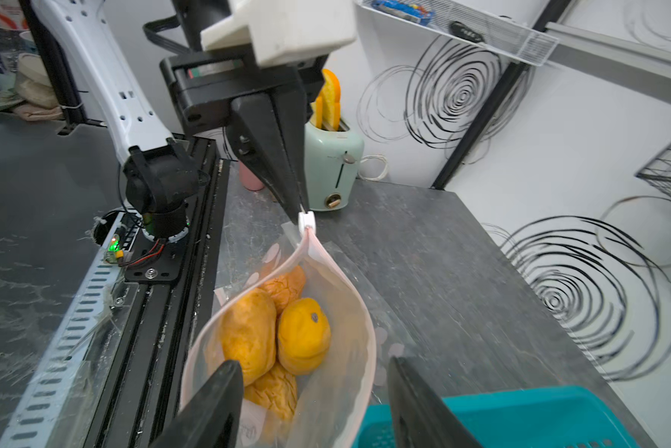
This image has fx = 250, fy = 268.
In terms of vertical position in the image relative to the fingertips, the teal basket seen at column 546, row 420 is further down.
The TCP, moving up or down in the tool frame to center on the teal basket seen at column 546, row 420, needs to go 267 mm down.
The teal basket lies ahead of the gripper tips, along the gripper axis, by 128 mm.
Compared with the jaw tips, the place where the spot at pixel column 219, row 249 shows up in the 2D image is higher.
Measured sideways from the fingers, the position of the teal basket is 298 mm right.
